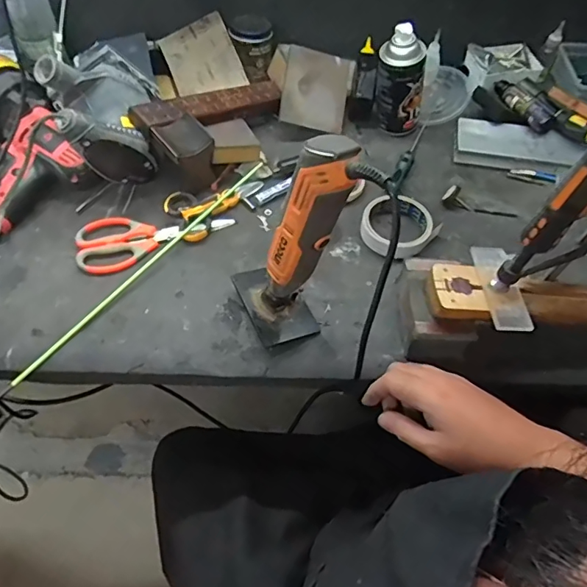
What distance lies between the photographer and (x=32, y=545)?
3.617 ft

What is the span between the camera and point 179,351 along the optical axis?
55.7 cm

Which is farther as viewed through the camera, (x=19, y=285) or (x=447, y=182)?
(x=447, y=182)

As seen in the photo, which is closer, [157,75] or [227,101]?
[227,101]

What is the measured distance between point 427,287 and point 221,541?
39.2 centimetres

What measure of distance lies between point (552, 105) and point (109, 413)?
1.15 meters

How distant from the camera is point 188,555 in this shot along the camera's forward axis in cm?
62.5

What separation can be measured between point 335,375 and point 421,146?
39.5 centimetres

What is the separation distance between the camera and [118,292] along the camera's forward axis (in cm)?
59.3

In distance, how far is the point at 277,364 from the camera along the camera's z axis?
1.814 ft

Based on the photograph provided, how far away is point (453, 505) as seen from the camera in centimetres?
30.1

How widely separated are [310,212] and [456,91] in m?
0.50

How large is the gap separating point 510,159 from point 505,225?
11.3 centimetres

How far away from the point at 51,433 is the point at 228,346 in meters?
0.88

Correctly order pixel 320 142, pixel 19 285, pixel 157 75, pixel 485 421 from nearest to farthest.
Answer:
pixel 320 142 → pixel 485 421 → pixel 19 285 → pixel 157 75

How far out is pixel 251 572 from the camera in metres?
0.57

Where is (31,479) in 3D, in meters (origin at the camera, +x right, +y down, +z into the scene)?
(-0.636, 0.449, 1.181)

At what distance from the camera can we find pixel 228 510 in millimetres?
623

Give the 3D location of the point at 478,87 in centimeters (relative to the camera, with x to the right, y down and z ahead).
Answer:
(28.3, -31.6, 73.9)

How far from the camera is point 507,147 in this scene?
69.5 cm

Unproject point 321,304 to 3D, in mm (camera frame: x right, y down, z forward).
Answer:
(33, 13, 593)

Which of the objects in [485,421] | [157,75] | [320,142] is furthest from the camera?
[157,75]
